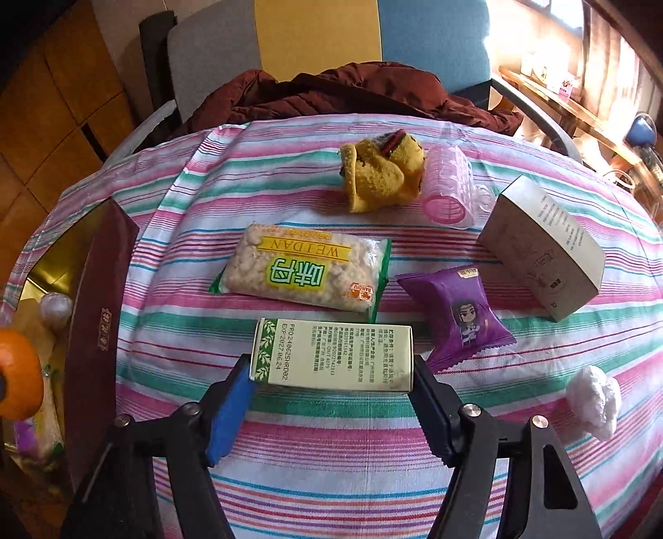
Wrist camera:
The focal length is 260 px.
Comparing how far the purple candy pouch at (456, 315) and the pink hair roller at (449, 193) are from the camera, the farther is the pink hair roller.
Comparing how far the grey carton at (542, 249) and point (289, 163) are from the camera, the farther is point (289, 163).
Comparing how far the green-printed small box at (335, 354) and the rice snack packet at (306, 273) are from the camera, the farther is the rice snack packet.
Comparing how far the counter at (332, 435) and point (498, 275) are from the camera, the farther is point (498, 275).
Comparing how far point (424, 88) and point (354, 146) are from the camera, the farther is point (424, 88).
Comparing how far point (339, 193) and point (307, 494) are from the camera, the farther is point (339, 193).
